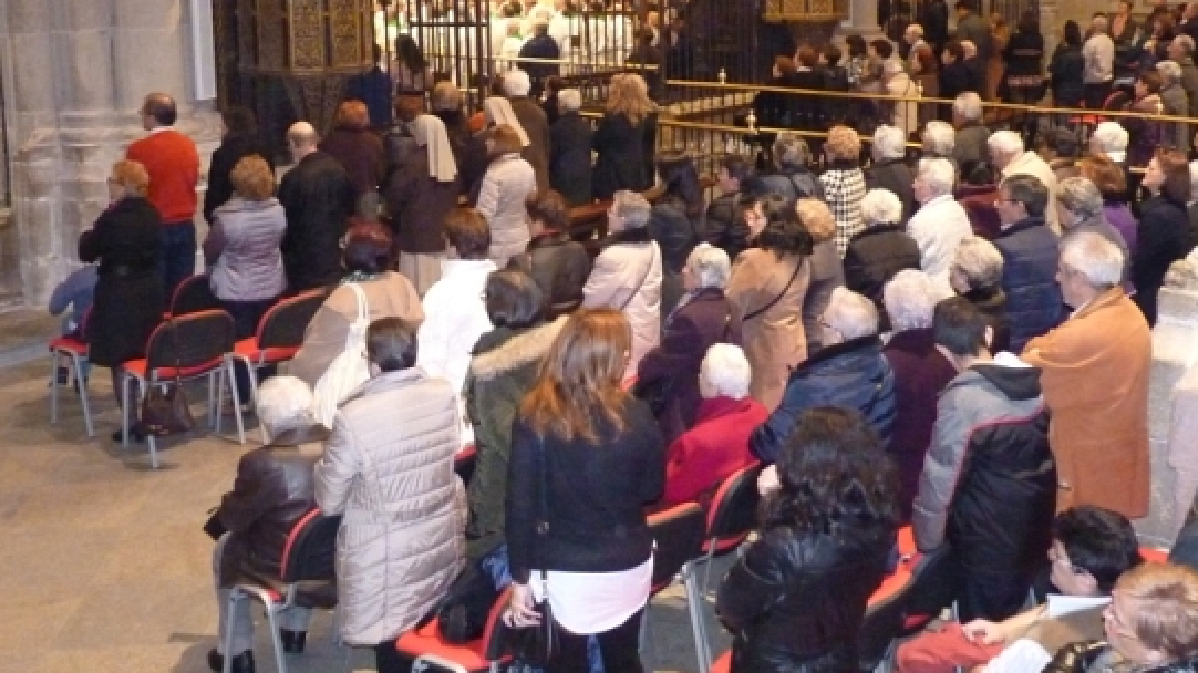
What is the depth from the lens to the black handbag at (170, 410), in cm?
679.7
